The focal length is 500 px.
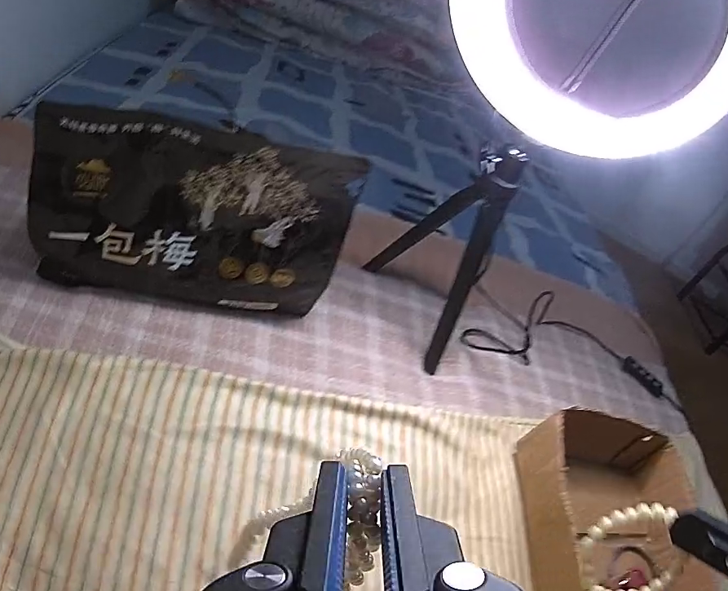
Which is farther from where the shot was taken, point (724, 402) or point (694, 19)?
point (724, 402)

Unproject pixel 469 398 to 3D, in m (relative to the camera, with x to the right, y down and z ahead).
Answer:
(0.095, 0.090, 0.435)

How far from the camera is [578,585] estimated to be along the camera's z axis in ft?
0.874

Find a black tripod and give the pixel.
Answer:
(461, 257)

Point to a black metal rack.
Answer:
(726, 341)

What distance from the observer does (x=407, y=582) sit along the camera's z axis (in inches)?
2.98

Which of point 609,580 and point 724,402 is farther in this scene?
point 724,402

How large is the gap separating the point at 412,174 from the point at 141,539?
0.640 metres

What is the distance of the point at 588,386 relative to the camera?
0.525 metres

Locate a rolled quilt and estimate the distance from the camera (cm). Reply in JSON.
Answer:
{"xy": [310, 0], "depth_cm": 92.0}

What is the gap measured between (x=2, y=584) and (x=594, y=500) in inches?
18.10

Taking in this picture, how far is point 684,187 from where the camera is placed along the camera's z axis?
1.793 m

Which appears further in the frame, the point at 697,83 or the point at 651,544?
the point at 651,544

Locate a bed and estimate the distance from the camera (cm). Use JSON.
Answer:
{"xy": [277, 326], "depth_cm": 40.6}

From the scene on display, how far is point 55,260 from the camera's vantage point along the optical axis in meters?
0.325

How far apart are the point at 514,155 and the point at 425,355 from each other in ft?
0.634

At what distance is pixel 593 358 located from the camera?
0.573 metres

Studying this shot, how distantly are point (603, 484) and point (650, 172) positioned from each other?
70.49 inches

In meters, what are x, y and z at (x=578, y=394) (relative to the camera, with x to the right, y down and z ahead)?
(0.235, 0.103, 0.508)

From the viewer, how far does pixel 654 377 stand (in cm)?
60.7

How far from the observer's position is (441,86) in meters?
1.098
